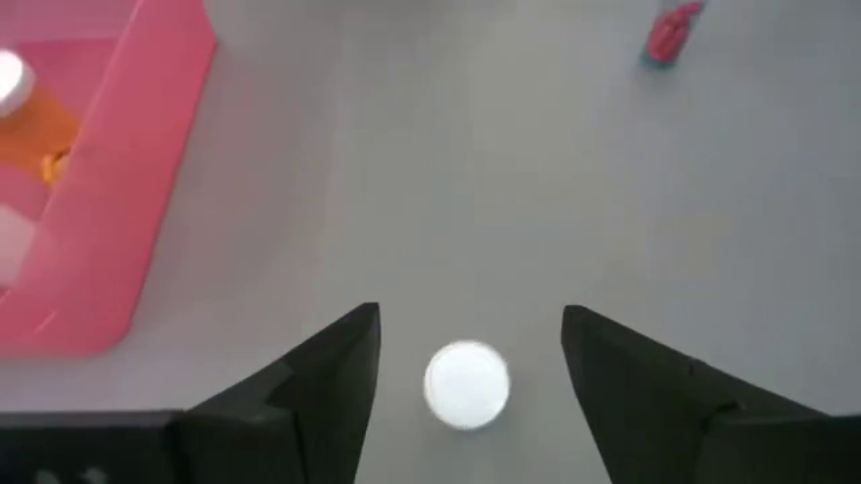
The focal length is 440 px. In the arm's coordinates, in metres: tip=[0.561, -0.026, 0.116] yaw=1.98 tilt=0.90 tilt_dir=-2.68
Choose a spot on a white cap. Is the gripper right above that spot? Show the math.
White cap: pixel (468, 385)
Where the gripper would land: (473, 360)
Gap right in the picture ≈ -0.001 m
Gap up in the picture ≈ -0.007 m
Picture right, in the arm's axes = (cos(yaw), sin(yaw)) = (cos(1.98), sin(1.98)) = (-0.398, 0.917)
Picture up, in the arm's axes = (-sin(yaw), cos(yaw)) = (-0.917, -0.398)
Move = gap right × picture right + gap up × picture up = -0.001 × (-0.398, 0.917) + (-0.007) × (-0.917, -0.398) = (0.007, 0.002) m
New position = tip + move = (0.561, -0.026) + (0.007, 0.002) = (0.568, -0.024) m
Length of the move = √(0.007² + 0.002²) = 0.007 m
Lined up (within 0.02 m)? 0.007 < 0.02, so yes
